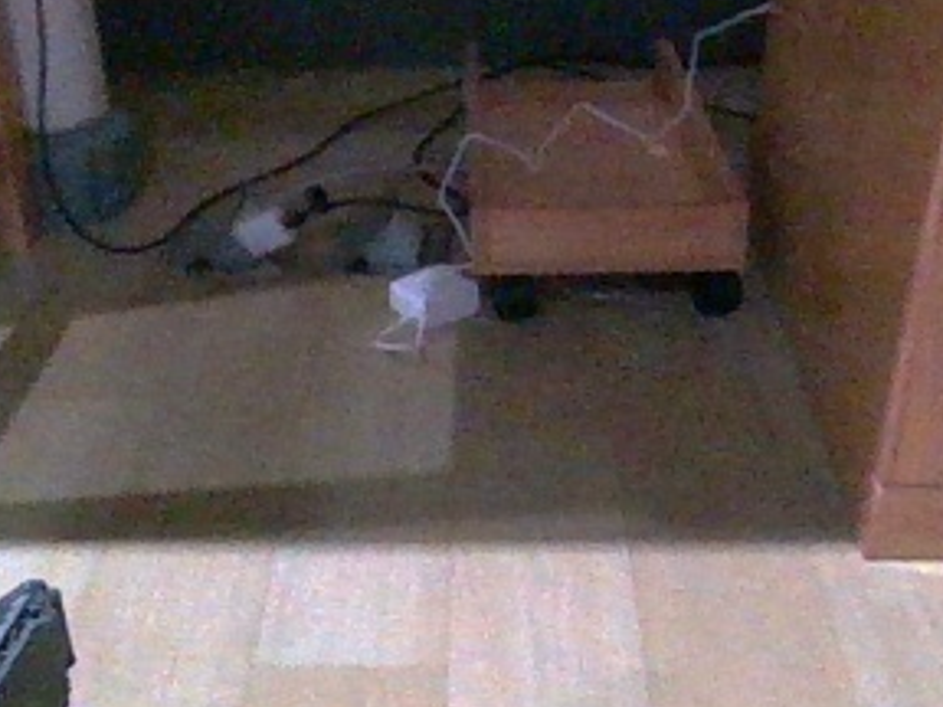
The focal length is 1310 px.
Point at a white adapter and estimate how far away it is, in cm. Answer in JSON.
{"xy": [433, 296], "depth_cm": 122.9}
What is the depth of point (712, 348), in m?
1.18
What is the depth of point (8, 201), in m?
1.30
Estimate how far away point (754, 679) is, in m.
0.83
